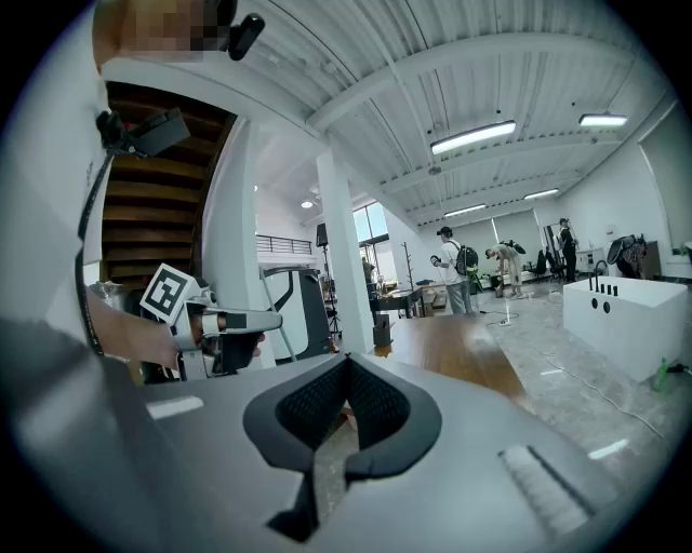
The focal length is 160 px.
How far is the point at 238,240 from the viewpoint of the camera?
38.09 inches

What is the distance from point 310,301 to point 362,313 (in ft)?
1.702

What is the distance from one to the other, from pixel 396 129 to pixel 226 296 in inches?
103.62

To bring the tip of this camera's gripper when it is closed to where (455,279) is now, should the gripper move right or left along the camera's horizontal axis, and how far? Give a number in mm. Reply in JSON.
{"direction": "right", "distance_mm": 1608}

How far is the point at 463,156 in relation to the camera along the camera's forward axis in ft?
6.301

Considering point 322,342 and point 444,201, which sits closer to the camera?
point 322,342

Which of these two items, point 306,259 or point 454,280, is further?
point 306,259

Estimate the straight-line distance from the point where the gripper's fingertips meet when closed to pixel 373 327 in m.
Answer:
0.811

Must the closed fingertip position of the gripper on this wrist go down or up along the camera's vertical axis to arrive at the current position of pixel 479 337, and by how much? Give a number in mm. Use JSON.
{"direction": "down", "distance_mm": 246}

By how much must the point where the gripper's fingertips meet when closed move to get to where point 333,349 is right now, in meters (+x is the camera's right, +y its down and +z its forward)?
(-0.139, 0.728, 1.494)

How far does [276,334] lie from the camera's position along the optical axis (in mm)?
1295

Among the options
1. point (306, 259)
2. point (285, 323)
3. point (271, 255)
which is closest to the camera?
point (285, 323)

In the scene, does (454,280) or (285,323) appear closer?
(285,323)

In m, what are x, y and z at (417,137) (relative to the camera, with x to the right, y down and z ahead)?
(0.958, -1.867, 1.742)

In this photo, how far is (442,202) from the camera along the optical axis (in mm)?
3831

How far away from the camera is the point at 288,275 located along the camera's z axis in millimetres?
1455

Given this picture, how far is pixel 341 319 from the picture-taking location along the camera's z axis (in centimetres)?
157.0

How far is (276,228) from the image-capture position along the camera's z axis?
22.343 ft

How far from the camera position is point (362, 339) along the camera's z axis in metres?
1.426

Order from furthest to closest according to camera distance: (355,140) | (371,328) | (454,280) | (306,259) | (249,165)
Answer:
(306,259)
(454,280)
(355,140)
(371,328)
(249,165)

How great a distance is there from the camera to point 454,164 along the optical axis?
203.2 cm

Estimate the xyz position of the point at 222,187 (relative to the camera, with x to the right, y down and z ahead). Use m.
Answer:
(-1.281, -0.889, 1.310)

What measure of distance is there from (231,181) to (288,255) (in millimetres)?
6449

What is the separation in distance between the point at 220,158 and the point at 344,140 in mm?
1570

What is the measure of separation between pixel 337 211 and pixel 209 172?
1.894 m

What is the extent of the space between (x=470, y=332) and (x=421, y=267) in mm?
4869

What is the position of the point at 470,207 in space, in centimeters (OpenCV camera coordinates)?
(318.2, -171.7, 346.5)
